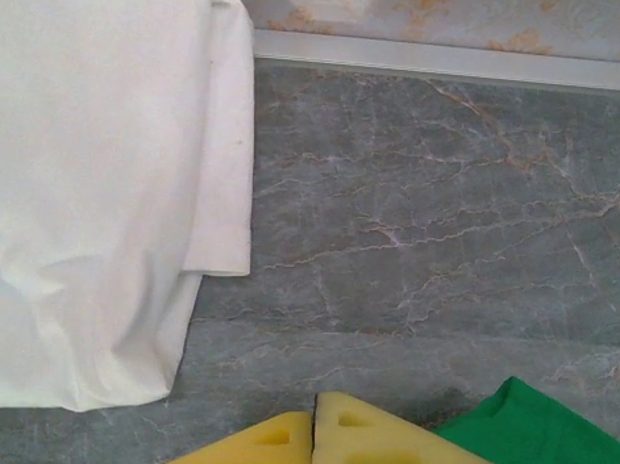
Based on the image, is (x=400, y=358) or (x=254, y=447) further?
(x=400, y=358)

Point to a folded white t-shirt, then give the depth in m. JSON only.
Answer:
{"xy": [38, 179], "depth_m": 0.243}

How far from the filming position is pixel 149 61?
26.1 centimetres

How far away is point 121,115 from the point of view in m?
0.252

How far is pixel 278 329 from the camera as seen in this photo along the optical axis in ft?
0.825

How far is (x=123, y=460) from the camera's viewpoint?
0.747 feet

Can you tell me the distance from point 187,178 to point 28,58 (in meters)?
0.109

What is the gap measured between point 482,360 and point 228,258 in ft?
0.439

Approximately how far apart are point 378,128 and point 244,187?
0.284ft

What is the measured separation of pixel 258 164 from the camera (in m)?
0.280

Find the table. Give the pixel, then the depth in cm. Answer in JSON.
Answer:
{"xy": [485, 218], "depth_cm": 27.8}

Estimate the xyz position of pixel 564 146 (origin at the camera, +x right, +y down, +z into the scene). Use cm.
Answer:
(14.6, -4.9, 29.7)

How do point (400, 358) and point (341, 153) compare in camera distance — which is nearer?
point (400, 358)

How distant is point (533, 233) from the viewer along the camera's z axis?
0.278 metres

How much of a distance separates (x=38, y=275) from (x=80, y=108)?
0.277 feet

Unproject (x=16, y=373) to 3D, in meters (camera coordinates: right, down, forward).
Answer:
(-0.127, 0.062, 0.222)

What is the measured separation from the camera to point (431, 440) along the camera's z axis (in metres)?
0.071

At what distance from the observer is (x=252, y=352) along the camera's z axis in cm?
24.7

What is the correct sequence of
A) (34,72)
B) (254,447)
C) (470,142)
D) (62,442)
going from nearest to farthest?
(254,447)
(62,442)
(34,72)
(470,142)
